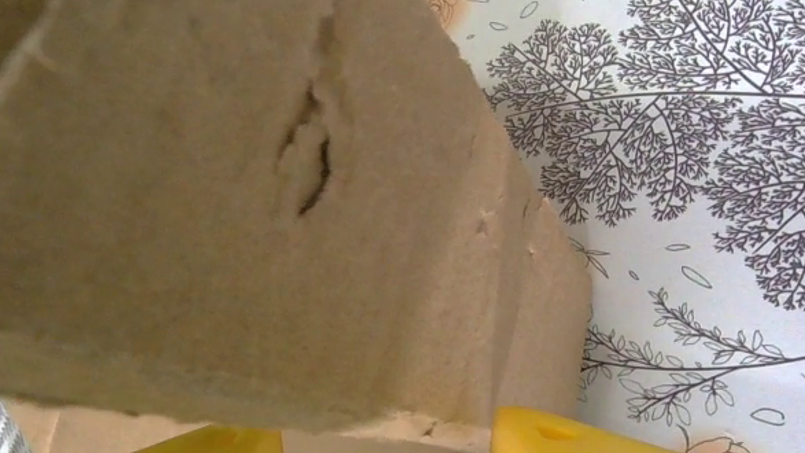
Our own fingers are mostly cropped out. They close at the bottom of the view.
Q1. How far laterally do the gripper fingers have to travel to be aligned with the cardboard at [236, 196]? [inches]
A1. left: 0.6

